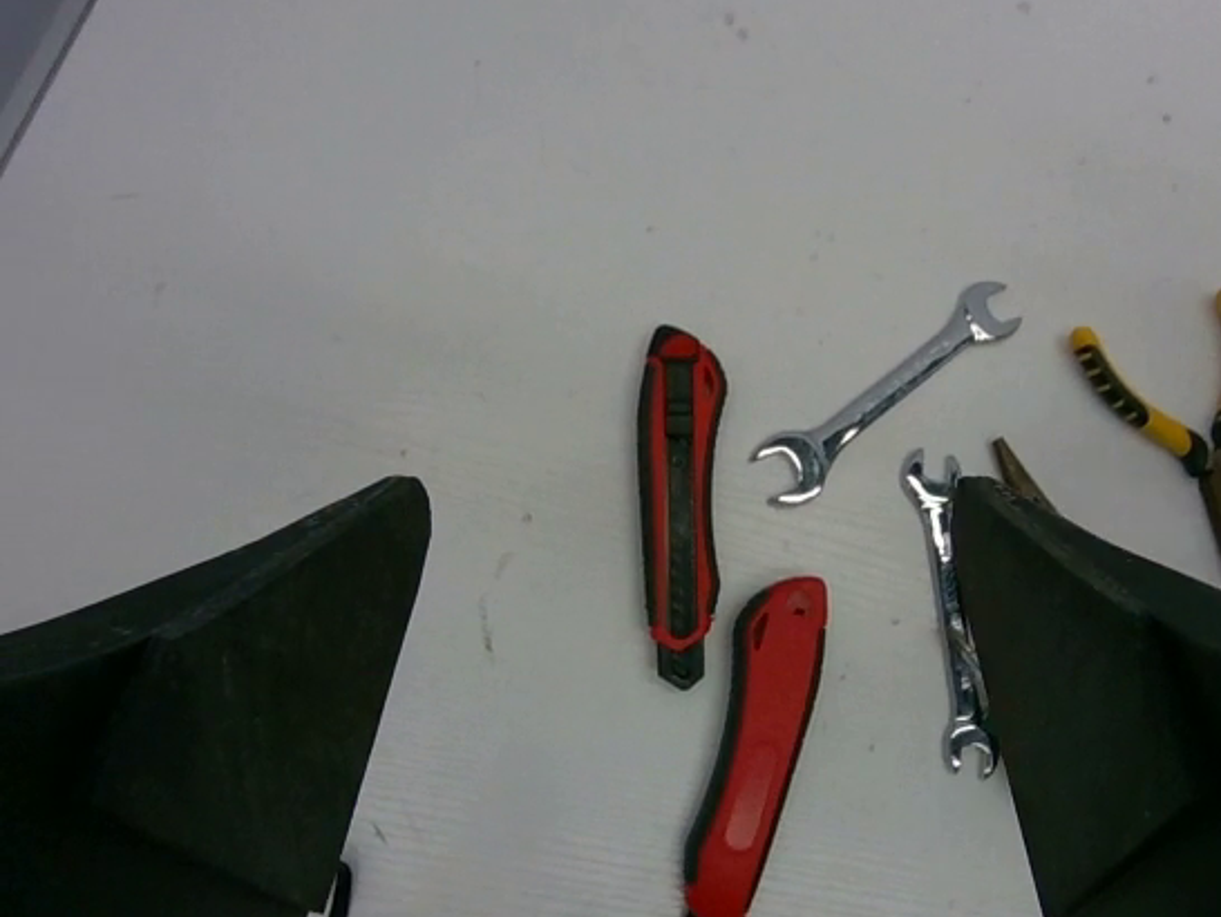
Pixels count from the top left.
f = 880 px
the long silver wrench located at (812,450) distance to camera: 411 mm
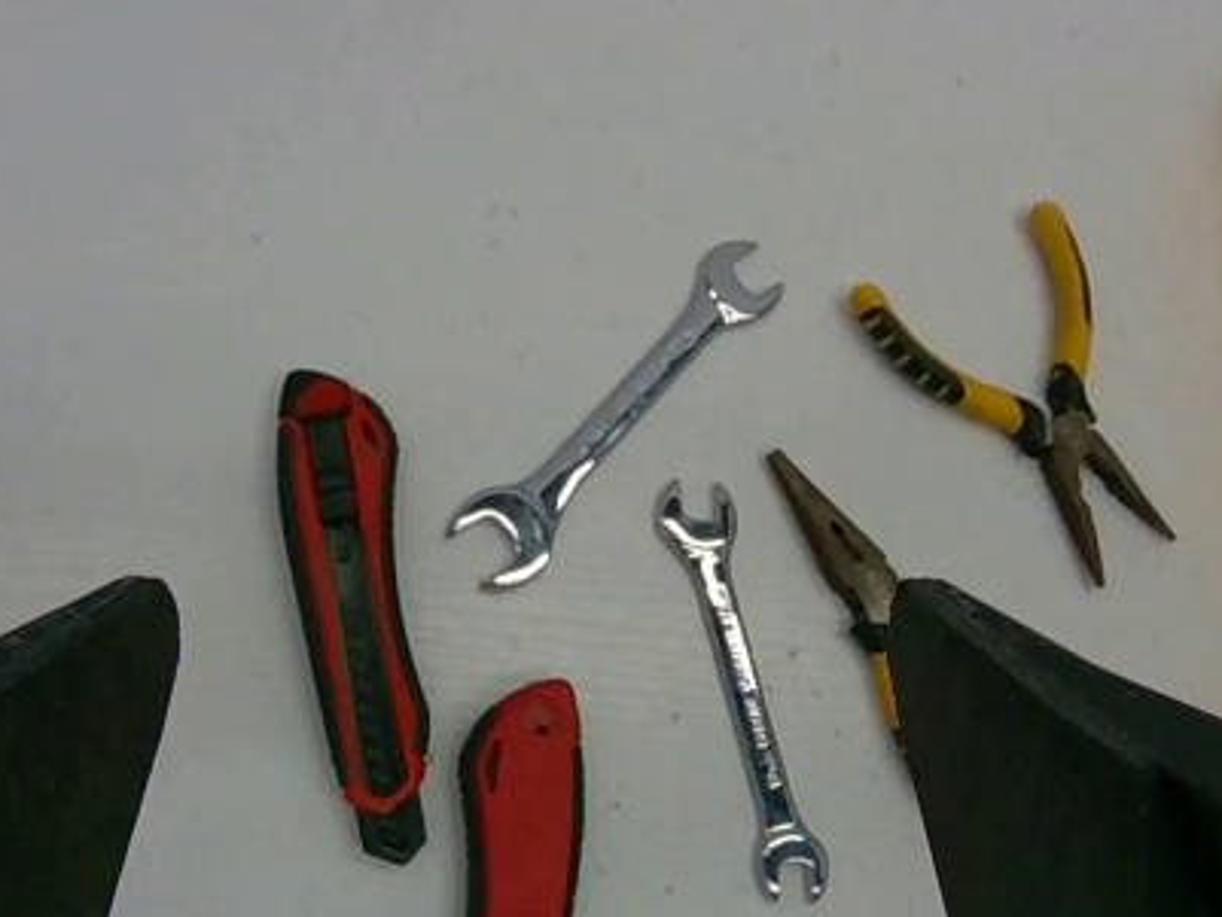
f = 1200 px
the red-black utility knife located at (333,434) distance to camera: 385 mm
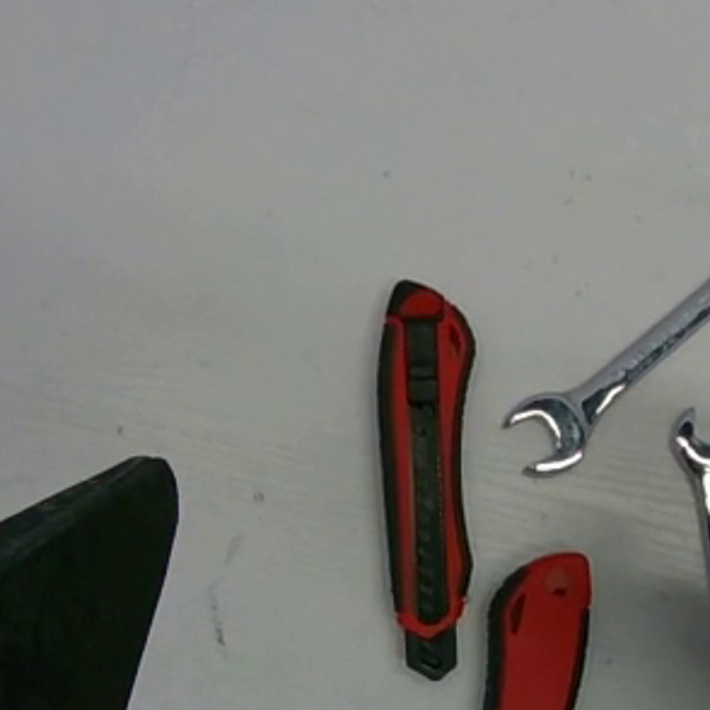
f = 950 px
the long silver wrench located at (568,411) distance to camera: 404 mm
